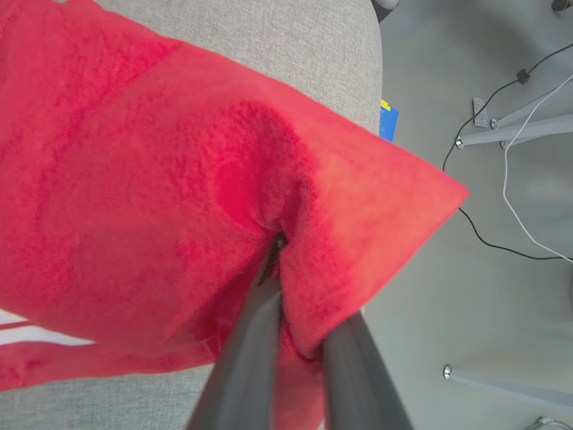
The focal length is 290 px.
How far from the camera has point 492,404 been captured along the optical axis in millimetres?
893

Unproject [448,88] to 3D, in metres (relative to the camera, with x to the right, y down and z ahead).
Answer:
(0.529, -0.414, 0.946)

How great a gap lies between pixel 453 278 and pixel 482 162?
41.8cm

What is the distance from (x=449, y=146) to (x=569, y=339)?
93.4cm

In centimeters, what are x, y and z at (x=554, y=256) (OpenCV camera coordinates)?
(103.7, 16.1, 109.9)

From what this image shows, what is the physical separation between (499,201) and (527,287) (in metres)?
0.33

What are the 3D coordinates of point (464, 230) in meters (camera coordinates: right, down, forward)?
(0.557, 0.050, 0.911)

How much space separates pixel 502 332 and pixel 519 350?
0.385ft

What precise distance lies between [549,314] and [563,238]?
1.017ft

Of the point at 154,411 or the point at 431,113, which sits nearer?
the point at 154,411

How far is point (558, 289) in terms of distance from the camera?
3.579 feet

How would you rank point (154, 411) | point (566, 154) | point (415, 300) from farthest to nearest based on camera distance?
point (566, 154) → point (415, 300) → point (154, 411)

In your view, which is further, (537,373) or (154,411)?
(537,373)

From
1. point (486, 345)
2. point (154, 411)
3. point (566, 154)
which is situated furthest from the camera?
point (566, 154)

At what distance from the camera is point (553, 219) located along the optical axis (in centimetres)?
110.7

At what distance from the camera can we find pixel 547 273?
107.1 centimetres

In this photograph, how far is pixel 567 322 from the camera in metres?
1.10

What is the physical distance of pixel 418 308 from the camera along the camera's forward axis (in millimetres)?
806

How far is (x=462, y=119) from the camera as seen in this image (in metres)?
0.96

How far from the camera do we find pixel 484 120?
984 mm

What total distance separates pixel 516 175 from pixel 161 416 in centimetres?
127.7

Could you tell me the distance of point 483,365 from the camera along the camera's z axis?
908mm
